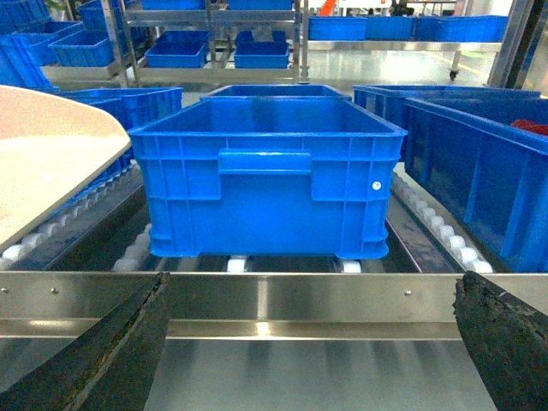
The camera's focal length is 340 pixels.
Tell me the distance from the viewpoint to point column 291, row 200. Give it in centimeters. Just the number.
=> 41.2
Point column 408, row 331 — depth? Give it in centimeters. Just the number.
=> 42.4
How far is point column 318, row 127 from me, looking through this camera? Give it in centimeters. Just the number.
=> 78.6
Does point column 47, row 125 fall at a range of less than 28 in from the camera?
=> yes
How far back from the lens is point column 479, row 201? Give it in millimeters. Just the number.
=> 493
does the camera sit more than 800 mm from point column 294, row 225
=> no
